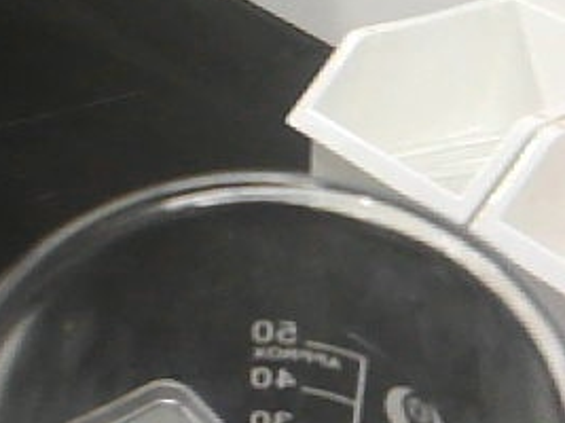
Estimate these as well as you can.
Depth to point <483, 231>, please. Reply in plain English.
604 millimeters, roughly.
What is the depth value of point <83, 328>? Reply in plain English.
Roughly 111 millimeters from the viewpoint.
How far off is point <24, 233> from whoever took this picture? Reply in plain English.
649 millimeters, roughly.
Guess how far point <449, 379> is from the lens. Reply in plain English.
114 millimeters or so.
